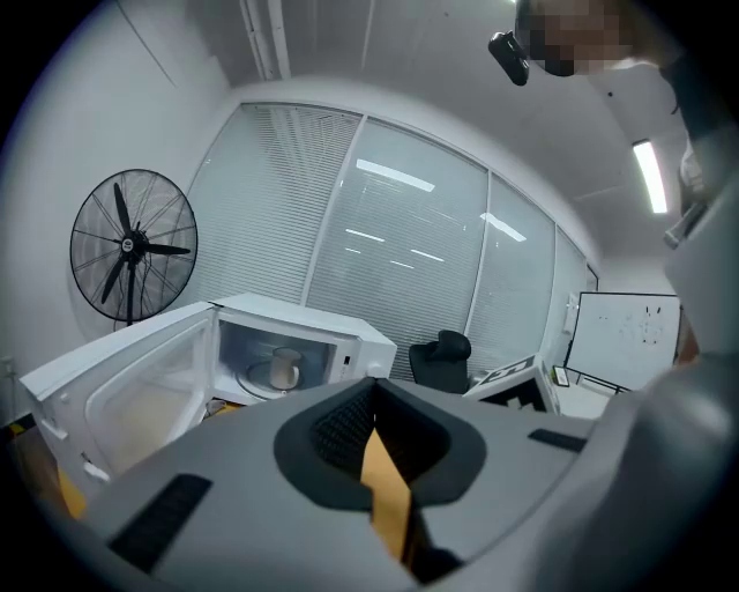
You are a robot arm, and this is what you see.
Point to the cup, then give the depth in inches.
<283, 369>, 15.9 inches
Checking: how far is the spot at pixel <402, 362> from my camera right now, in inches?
42.2
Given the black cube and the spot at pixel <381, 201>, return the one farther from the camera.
Not found
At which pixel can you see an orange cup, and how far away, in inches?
Orange cup not visible
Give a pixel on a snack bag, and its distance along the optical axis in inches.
No snack bag visible
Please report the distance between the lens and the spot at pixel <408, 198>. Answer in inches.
41.1
